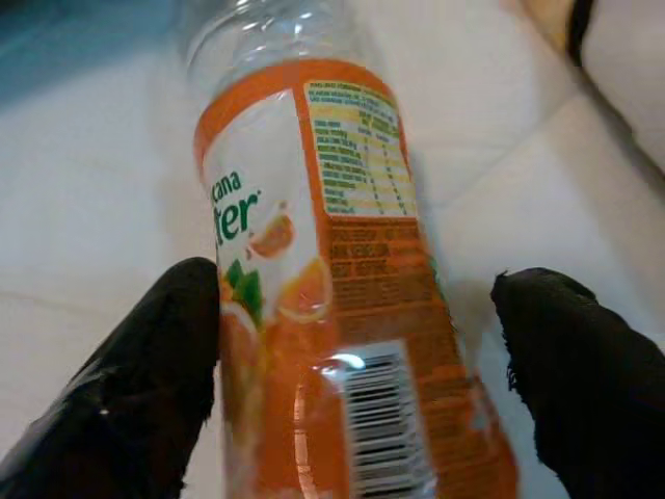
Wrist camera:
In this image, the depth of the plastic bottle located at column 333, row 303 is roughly 0.07 m.
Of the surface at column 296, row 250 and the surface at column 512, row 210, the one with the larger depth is the surface at column 512, row 210.
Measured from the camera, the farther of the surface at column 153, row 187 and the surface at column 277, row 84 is the surface at column 153, row 187.
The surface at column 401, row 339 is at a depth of 0.08 m.
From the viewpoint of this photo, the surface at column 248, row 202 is 0.09 m away.
